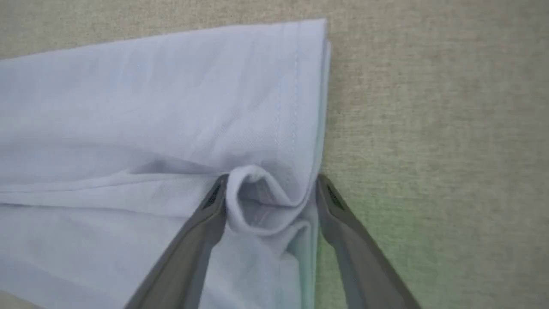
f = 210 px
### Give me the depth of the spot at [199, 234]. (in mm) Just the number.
70

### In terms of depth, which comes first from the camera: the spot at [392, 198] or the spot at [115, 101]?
spot at [392, 198]

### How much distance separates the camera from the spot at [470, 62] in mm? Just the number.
86

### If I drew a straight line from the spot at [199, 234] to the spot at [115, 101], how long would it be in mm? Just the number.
96

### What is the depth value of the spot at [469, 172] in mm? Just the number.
86

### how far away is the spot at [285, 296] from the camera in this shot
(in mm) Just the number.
98

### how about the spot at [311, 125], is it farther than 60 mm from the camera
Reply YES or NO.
YES

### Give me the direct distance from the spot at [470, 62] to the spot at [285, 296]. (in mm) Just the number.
133

